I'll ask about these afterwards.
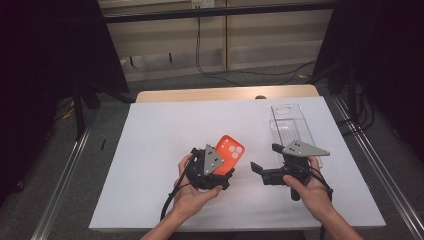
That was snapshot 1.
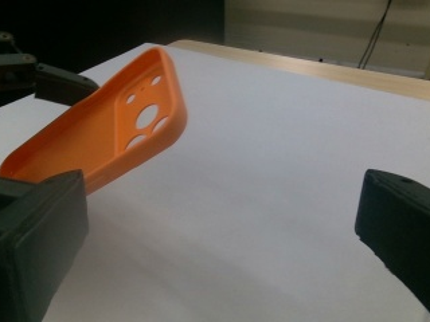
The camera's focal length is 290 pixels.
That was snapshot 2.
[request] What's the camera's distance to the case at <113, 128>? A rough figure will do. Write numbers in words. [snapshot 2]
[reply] seventeen centimetres
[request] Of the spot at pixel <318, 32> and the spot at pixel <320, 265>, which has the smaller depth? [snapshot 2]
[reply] the spot at pixel <320, 265>
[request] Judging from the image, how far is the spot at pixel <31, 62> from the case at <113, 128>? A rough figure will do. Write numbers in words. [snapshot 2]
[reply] seven centimetres
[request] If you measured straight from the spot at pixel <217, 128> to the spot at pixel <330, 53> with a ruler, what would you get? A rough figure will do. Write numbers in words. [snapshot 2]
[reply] one hundred thirty-three centimetres
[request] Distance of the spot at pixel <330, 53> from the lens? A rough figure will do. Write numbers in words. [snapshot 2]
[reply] one hundred forty-five centimetres
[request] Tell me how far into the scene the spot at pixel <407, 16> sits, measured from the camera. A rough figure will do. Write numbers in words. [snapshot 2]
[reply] one hundred twenty-one centimetres
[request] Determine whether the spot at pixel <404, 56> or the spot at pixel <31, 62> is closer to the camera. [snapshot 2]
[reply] the spot at pixel <31, 62>
